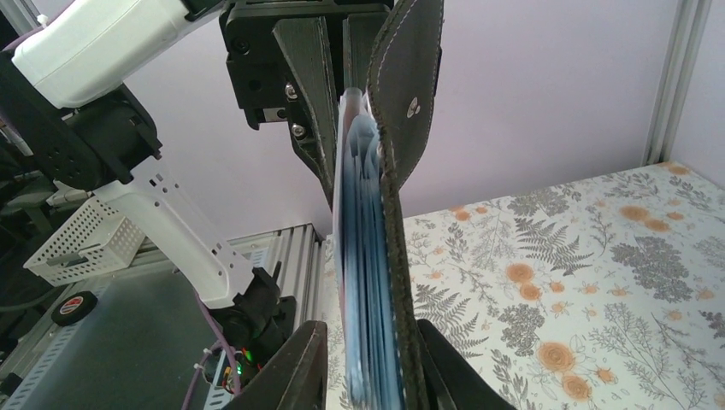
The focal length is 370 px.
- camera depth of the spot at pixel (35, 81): 30 centimeters
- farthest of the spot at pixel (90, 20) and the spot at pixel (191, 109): The spot at pixel (191, 109)
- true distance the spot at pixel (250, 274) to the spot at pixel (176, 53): 41 centimeters
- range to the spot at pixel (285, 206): 80 centimeters
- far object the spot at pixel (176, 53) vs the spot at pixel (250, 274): The spot at pixel (176, 53)
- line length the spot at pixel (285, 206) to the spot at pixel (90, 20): 54 centimeters
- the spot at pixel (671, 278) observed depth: 51 centimeters
